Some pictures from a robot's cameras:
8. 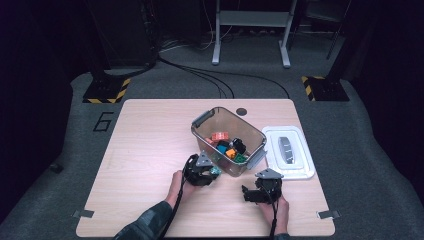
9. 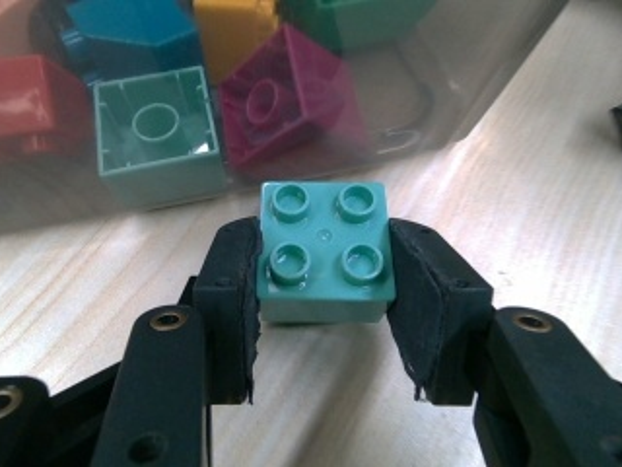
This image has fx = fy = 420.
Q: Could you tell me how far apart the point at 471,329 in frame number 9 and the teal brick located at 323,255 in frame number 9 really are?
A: 3.2 cm
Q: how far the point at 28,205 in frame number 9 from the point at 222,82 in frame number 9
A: 7.0 cm
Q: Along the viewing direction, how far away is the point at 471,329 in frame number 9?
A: 7.2 cm
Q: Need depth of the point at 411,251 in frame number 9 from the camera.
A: 8.3 cm
